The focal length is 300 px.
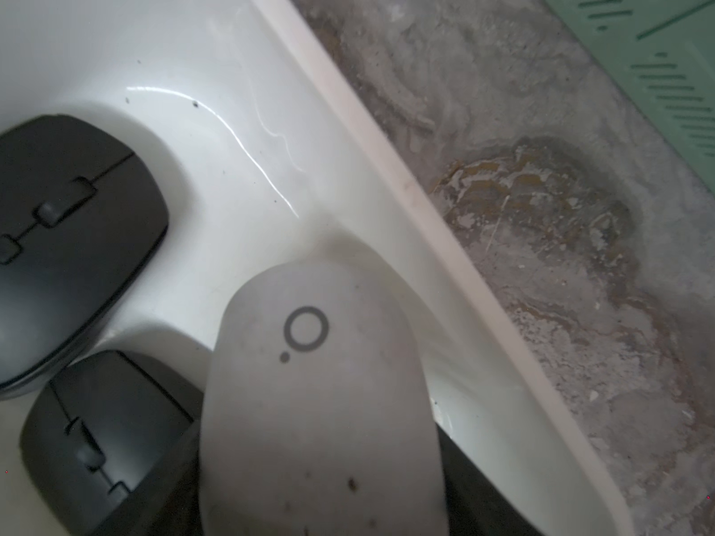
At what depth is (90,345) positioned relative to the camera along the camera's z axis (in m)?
0.10

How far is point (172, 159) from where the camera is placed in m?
0.10

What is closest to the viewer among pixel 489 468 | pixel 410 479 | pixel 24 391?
pixel 410 479

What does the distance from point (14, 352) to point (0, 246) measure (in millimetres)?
29

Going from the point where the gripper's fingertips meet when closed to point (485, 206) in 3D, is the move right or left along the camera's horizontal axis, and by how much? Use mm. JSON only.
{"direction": "right", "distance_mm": 71}

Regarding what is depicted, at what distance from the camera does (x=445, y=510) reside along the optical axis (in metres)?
0.07

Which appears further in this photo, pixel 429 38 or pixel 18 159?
pixel 429 38

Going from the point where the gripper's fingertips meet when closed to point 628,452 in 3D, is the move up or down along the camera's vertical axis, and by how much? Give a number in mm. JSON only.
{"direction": "down", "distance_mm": 48}

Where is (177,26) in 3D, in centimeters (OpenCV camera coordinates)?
(-5.5, -6.9, 8.4)

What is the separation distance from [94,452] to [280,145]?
11.4cm

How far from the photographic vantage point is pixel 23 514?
0.09m

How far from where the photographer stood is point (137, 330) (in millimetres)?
108

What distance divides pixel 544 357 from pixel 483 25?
0.490 feet

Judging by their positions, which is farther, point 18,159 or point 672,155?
point 672,155

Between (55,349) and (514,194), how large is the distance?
0.613 ft

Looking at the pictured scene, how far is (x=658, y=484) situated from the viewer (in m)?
0.20

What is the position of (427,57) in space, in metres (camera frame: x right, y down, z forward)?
(0.029, -0.084, 0.132)

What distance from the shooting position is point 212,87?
0.10m

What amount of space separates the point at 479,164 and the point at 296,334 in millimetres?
117

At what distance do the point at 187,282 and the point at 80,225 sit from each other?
40 millimetres

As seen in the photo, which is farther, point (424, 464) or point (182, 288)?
point (182, 288)

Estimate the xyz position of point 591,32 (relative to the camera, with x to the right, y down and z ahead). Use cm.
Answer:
(10.1, -9.6, 14.5)

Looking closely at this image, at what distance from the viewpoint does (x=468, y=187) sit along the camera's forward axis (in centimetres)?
14.5

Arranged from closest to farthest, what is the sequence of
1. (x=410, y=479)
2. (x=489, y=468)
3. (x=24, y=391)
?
(x=410, y=479), (x=24, y=391), (x=489, y=468)

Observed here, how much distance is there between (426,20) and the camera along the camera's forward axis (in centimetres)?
13.0

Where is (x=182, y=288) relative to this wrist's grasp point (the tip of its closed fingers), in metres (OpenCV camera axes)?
(-0.057, -0.042, 0.016)

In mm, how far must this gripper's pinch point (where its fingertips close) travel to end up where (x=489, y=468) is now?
105
